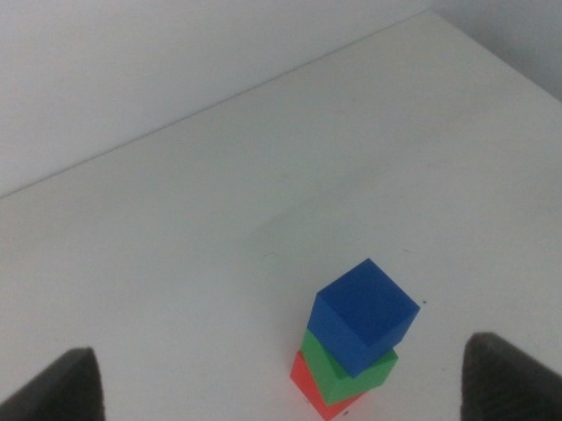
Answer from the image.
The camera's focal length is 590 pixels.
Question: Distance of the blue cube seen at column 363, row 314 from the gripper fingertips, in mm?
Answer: 263 millimetres

